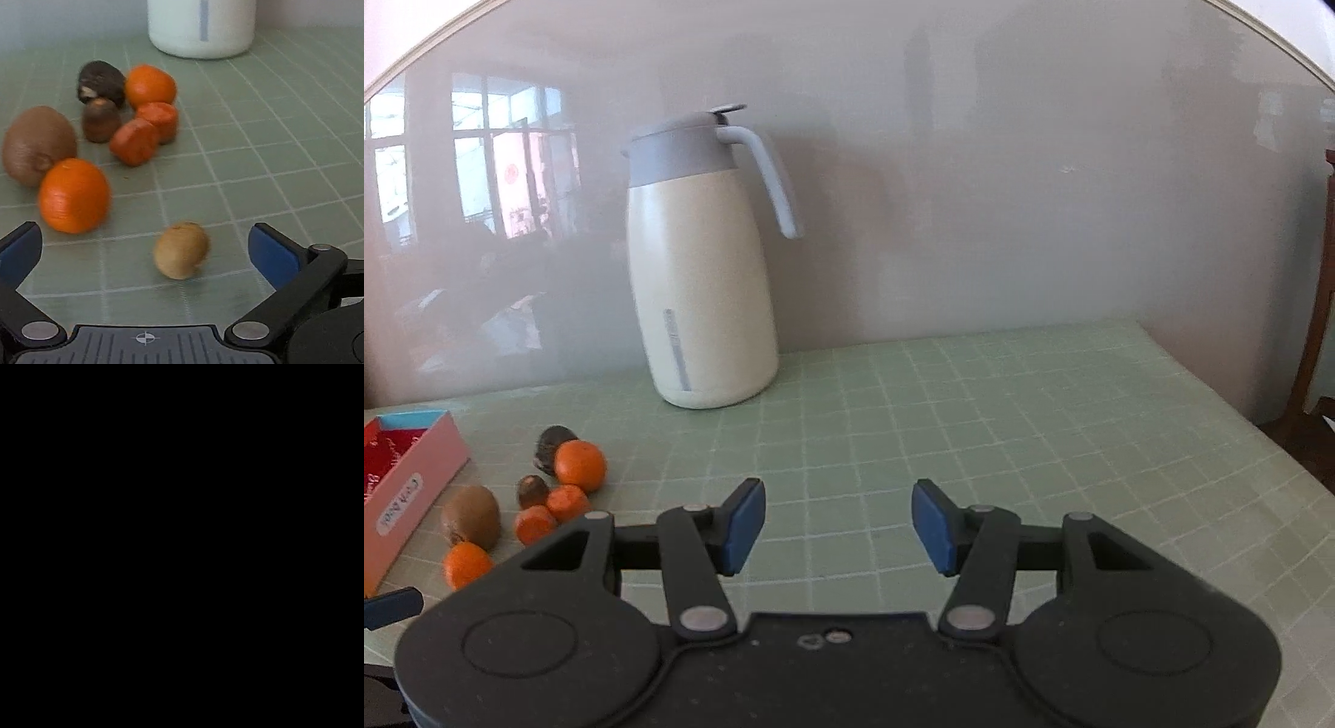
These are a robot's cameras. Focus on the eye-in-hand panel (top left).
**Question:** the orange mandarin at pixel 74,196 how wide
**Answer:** About 40 millimetres.

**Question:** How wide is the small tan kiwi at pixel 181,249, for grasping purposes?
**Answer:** About 24 millimetres.

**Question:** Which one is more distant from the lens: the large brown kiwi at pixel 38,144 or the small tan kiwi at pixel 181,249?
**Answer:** The large brown kiwi.

